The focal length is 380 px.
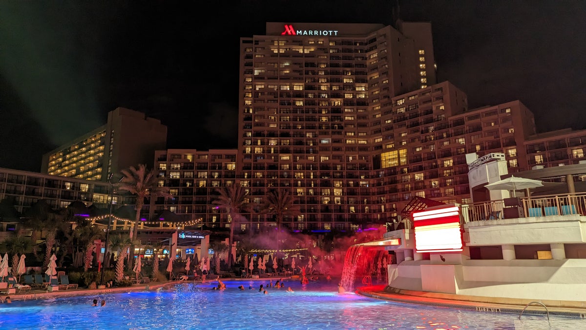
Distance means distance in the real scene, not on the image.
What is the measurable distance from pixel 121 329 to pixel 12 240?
29696 mm

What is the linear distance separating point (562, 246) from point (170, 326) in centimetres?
1837

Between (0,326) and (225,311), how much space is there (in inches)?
384

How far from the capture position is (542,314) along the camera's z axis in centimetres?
1694

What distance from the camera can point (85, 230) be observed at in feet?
135

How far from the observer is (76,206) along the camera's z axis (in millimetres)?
58250

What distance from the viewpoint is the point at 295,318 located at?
18000 millimetres

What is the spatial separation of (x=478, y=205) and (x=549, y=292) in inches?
218

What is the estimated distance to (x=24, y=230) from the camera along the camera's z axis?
4981 centimetres

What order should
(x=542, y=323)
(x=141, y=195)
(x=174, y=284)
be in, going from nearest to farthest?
(x=542, y=323) < (x=174, y=284) < (x=141, y=195)

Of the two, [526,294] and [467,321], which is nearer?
[467,321]

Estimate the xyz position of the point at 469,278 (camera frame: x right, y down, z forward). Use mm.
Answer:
(9577, 6190, 20922)

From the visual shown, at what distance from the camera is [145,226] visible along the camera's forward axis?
76.8 metres

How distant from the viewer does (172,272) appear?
43.3m

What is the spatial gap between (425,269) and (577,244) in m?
7.72

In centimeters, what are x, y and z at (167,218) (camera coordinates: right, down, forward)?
(-2097, 888, 6412)

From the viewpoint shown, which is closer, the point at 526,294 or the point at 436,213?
the point at 526,294

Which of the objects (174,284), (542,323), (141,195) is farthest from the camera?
(141,195)

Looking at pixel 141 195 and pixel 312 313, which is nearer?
pixel 312 313

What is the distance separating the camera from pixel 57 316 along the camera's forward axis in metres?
18.5

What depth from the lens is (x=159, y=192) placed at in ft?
172

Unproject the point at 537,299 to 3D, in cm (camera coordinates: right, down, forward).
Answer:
(1169, 641, 1836)

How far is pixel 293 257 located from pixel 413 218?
165 ft
